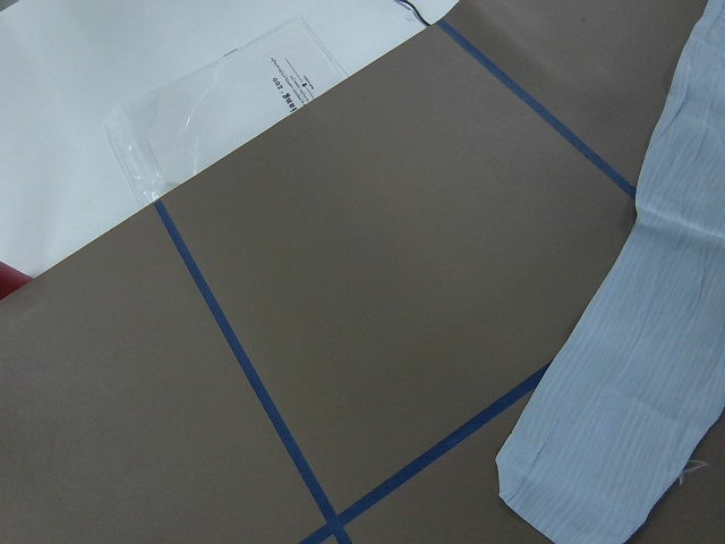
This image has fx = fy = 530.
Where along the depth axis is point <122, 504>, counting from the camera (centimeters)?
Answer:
approximately 47.6 cm
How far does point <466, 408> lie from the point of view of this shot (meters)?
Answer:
approximately 0.459 m
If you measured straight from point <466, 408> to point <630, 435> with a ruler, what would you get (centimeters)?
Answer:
approximately 13.2 cm
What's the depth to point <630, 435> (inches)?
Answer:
approximately 16.8 in
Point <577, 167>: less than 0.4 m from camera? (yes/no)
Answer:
no
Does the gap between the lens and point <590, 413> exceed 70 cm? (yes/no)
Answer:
no
